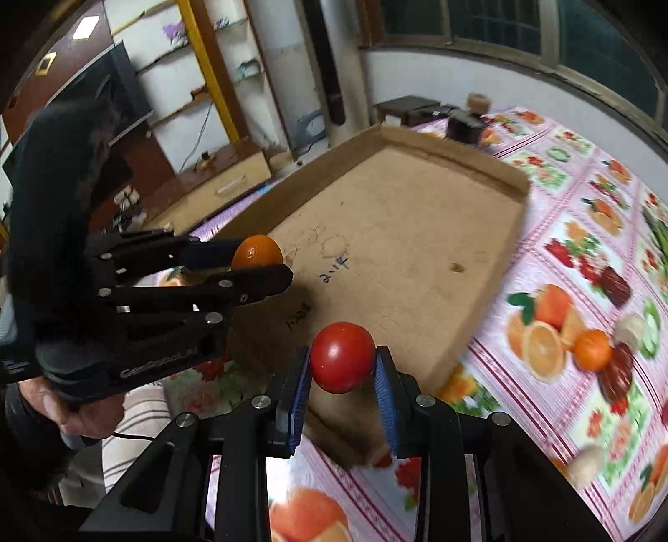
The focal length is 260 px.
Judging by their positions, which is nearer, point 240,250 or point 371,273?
point 240,250

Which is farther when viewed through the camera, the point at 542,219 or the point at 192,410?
the point at 542,219

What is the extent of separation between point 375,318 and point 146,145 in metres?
2.060

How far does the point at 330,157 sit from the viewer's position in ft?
0.865

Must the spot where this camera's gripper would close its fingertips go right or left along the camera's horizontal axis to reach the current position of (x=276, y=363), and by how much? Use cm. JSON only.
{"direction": "left", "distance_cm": 4.7}

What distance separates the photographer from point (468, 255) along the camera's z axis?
0.200 metres

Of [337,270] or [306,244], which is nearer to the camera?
[337,270]

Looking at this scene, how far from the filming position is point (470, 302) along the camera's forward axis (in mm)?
177

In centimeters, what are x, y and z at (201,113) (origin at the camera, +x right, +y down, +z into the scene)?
(-102.3, -127.3, 135.6)

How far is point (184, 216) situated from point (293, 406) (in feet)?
5.785

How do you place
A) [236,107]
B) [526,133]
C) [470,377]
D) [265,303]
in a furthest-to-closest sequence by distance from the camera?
1. [236,107]
2. [526,133]
3. [265,303]
4. [470,377]

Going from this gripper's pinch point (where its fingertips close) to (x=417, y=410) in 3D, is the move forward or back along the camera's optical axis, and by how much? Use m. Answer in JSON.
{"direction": "back", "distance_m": 0.054}

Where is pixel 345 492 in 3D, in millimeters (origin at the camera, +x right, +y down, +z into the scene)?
(2, 125, 119)

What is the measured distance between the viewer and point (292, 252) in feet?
0.744

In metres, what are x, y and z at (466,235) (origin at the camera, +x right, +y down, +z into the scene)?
(0.114, -0.047, 0.212)

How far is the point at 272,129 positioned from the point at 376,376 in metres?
2.209

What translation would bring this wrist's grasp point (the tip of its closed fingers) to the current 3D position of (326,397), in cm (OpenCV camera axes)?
(-1.1, 3.5, 2.6)

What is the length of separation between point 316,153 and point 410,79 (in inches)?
39.42

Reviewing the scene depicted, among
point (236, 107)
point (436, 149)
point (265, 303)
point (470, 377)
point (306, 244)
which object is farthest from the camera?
point (236, 107)

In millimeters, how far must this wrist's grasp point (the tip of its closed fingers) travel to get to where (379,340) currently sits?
49

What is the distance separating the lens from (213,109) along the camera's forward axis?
1.388 m

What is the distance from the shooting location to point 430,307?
0.179 m

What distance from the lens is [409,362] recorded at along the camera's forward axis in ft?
0.524

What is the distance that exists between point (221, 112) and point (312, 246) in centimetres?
191.9

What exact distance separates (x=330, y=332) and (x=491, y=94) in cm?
157.5

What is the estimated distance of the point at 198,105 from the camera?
129.4cm

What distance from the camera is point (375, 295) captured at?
19.0 centimetres
